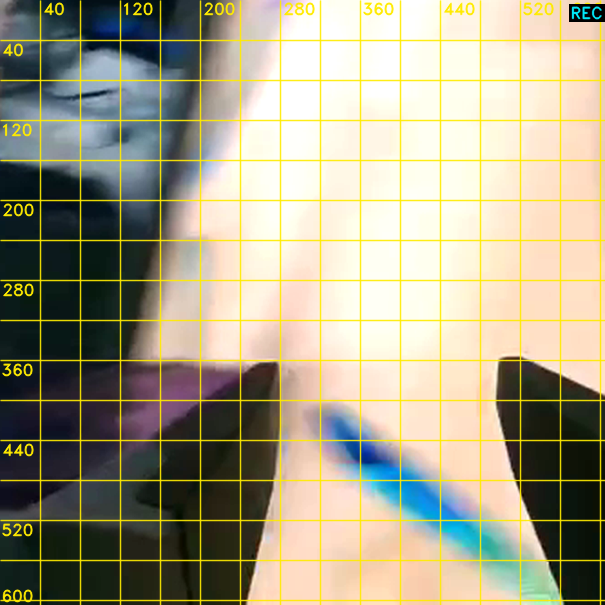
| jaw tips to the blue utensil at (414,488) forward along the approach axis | 11.3 cm. |
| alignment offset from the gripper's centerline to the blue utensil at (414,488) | 2.3 cm right, then 11.5 cm down. |
